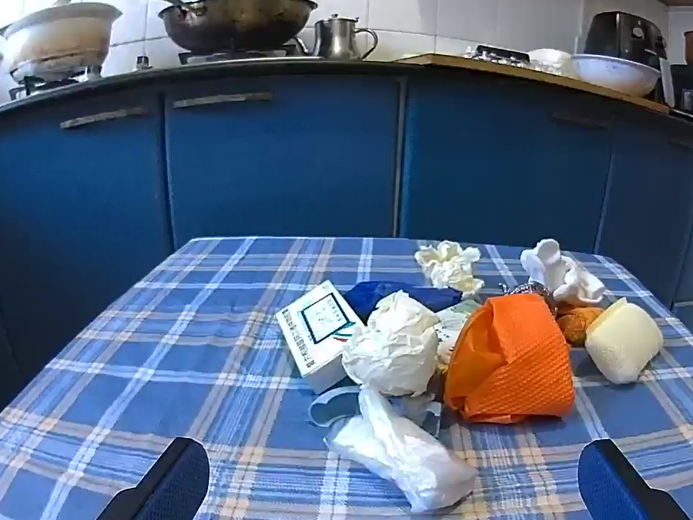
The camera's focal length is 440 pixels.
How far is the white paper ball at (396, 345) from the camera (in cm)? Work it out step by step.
True size: about 4.9 cm
Endpoints: (374, 390), (418, 301)
Size in the image = sqrt((418 - 374)^2 + (390 - 301)^2) = 99 px
Distance = focal length * true size / size in the image = 440 * 4.9 / 99 = 21.8 cm
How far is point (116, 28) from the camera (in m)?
0.797
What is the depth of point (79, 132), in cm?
51.2
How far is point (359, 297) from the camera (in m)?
0.341
